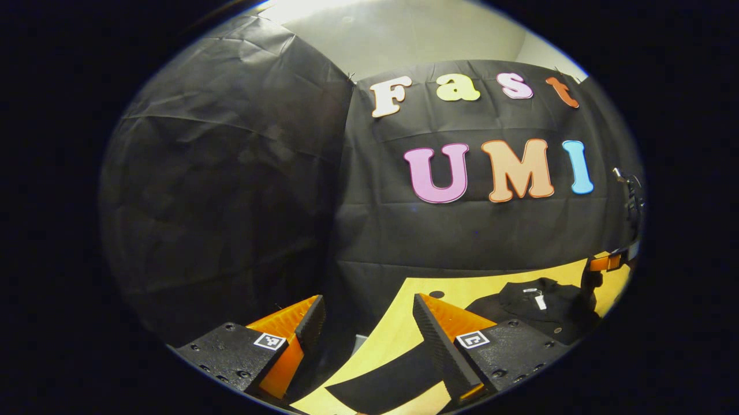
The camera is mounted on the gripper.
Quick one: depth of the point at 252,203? about 40.1 cm
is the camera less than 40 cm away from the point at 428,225 no
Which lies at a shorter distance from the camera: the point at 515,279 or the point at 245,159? the point at 245,159
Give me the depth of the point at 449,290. about 50.9 cm
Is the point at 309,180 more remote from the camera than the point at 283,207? yes
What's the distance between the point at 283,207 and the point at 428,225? about 60.2 cm
